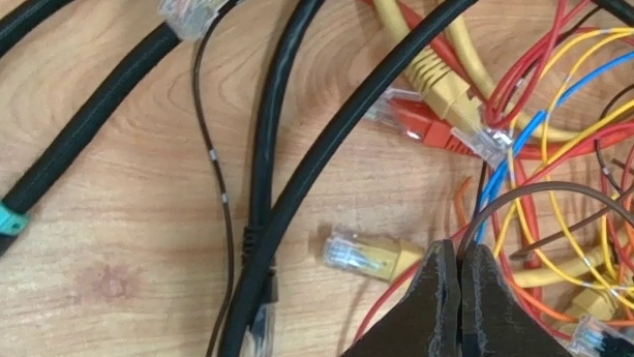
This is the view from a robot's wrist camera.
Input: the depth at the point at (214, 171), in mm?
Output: 205
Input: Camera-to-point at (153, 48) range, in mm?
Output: 185
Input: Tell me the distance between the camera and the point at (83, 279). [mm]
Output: 198
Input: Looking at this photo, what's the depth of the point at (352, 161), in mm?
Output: 214
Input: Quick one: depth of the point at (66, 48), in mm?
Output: 197
